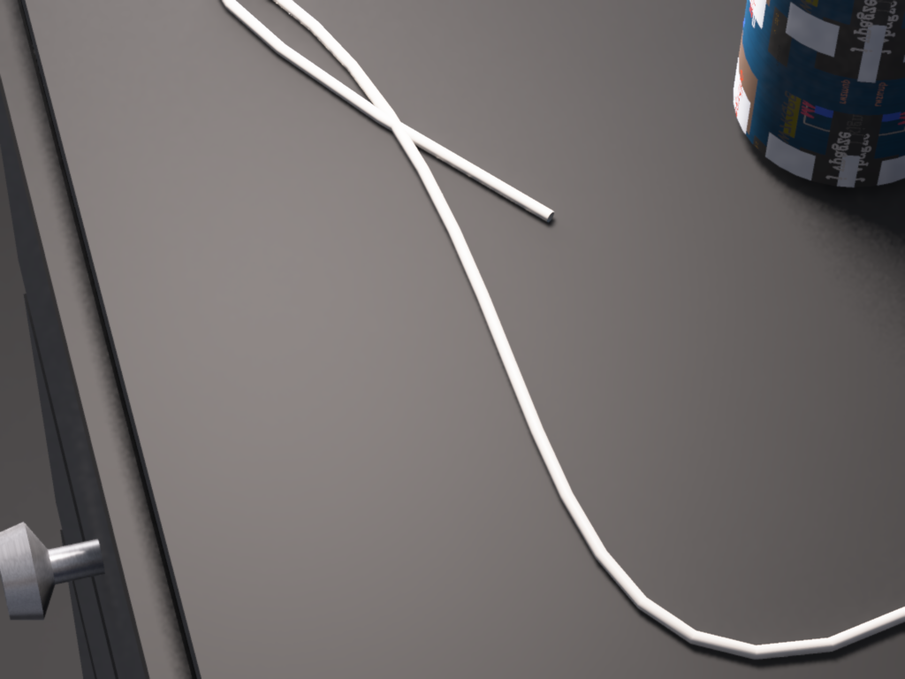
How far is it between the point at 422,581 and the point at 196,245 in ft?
0.40

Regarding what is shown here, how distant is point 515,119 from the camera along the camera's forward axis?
79.9 cm

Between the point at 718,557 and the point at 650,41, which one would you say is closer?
the point at 718,557

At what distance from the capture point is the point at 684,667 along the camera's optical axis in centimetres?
69.2

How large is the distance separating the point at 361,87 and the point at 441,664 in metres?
0.19

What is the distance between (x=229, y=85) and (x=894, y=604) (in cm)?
24.1

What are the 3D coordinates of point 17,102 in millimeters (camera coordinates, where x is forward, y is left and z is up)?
(819, 124, 68)

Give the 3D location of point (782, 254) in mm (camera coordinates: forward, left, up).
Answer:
(771, -89, 23)

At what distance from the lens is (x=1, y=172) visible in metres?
1.54

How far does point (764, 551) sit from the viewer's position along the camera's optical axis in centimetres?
71.3

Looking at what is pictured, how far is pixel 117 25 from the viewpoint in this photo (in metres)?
0.82

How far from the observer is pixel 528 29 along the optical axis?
820mm

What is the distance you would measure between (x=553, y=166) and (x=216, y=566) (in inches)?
6.19

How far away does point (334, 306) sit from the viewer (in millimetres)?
757

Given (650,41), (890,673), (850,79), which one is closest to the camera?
(890,673)

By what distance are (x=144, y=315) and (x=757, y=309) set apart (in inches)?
6.37

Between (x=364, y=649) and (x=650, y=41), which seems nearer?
(x=364, y=649)

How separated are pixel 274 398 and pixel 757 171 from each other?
0.499ft

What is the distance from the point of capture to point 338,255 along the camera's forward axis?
768mm

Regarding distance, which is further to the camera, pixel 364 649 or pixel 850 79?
pixel 850 79

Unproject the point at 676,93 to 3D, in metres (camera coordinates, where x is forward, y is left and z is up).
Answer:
(0.806, -0.063, 0.069)

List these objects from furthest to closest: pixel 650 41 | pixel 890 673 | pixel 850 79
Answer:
pixel 650 41 > pixel 850 79 > pixel 890 673

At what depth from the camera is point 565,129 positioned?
79.7 centimetres
